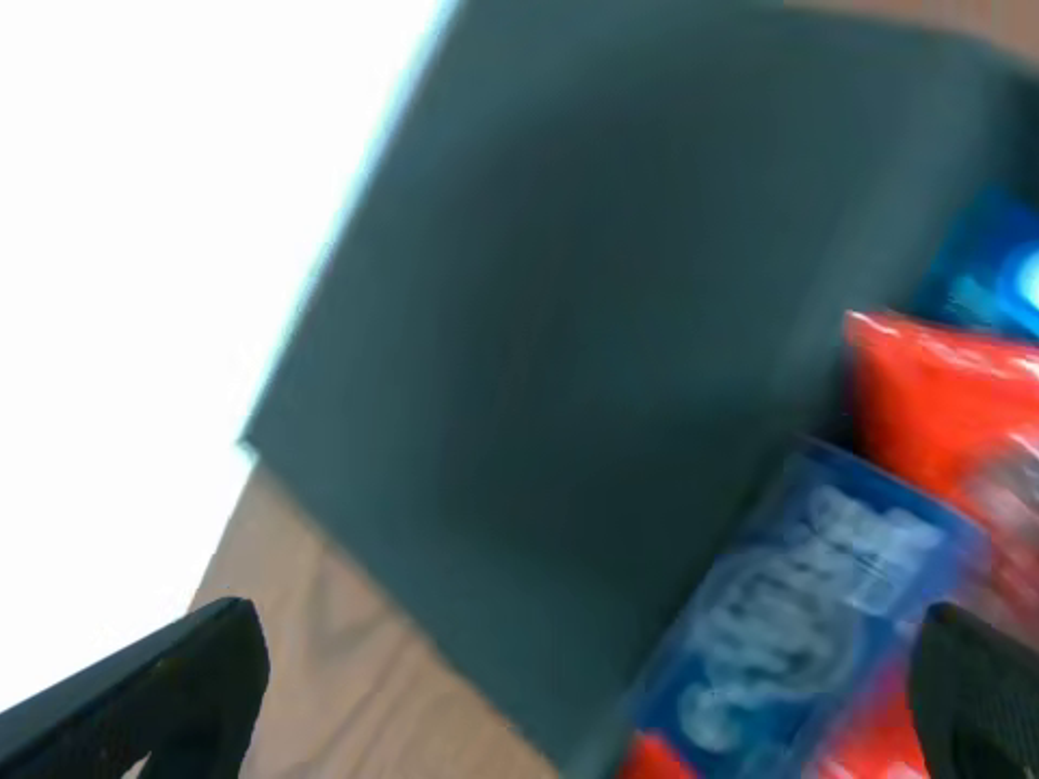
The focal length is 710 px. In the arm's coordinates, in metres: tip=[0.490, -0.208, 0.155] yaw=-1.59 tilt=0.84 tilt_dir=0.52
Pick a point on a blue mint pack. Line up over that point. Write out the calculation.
Blue mint pack: at (851, 550)
Going straight down, the gripper lands at: (744, 609)
Gap right in the image ≈ 0.024 m
Gap up in the image ≈ 0.013 m
Image right, in the arm's axes = (cos(yaw), sin(yaw)) = (cos(-1.59), sin(-1.59)) = (-0.019, -1.000)
Image up, in the arm's axes = (-sin(yaw), cos(yaw)) = (1.000, -0.019)
Move = gap right * image right + gap up * image up = 0.024 * (-0.019, -1.000) + 0.013 * (1.000, -0.019) = (0.013, -0.024) m
Target = tip + move = (0.490, -0.208) + (0.013, -0.024) = (0.503, -0.232) m
Distance to move = sqrt(0.013^2 + (-0.024)^2) = 0.027 m
Lined up before the move (within 0.02 m)? 0.027 >= 0.02, so no
